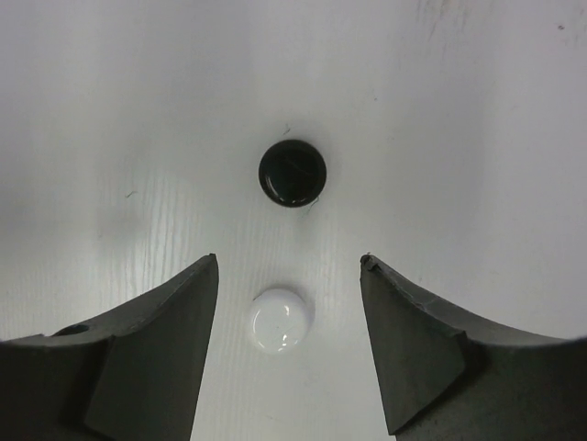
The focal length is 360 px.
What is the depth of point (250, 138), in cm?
26.7
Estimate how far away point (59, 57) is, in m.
0.251
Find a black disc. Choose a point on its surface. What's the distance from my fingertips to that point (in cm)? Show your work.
Where the fingertips would meet: pixel (289, 262), depth: about 14.9 cm
Black disc: pixel (292, 169), depth: about 25.3 cm
Ahead = object depth - fingertip depth = 25.3 - 14.9 = 10.4 cm
Right of the fingertips: about 0.1 cm
Down from the fingertips: about -5.4 cm
Total distance = sqrt(ahead^2 + right^2 + down^2) = sqrt(10.4^2 + 0.1^2 + (-5.4)^2) = 11.7 cm
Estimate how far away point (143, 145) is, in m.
0.262
